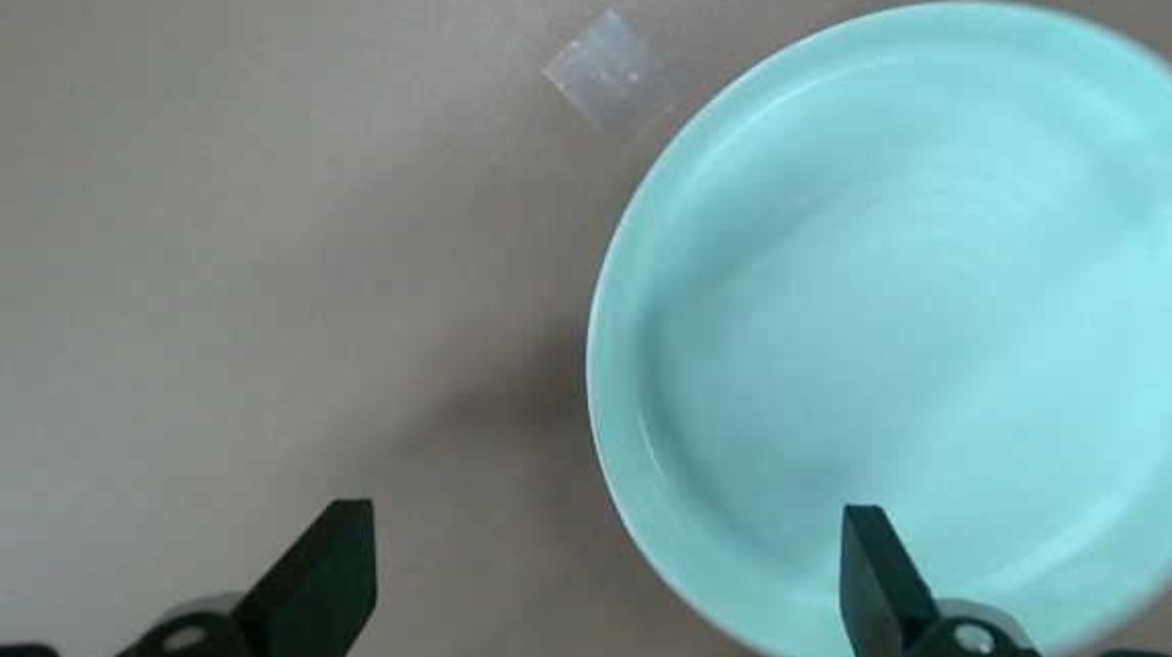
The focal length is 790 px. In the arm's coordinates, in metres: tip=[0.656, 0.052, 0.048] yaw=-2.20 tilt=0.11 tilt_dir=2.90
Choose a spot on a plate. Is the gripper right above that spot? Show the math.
Plate: at (950, 274)
Spot straight below the gripper: (613, 430)
Error right in the picture ≈ 0.093 m
Error up in the picture ≈ 0.035 m
Picture right, in the arm's axes = (cos(yaw), sin(yaw)) = (cos(-2.20), sin(-2.20)) = (-0.589, -0.808)
Picture up, in the arm's axes = (-sin(yaw), cos(yaw)) = (0.808, -0.589)
Move = error right · picture right + error up · picture up = 0.093 · (-0.589, -0.808) + 0.035 · (0.808, -0.589) = (-0.026, -0.096) m
Target = tip + move = (0.656, 0.052) + (-0.026, -0.096) = (0.630, -0.044) m
Length of the move = √((-0.026)² + (-0.096)²) = 0.099 m
Lined up (within 0.02 m)? 0.099 ≥ 0.02, so no
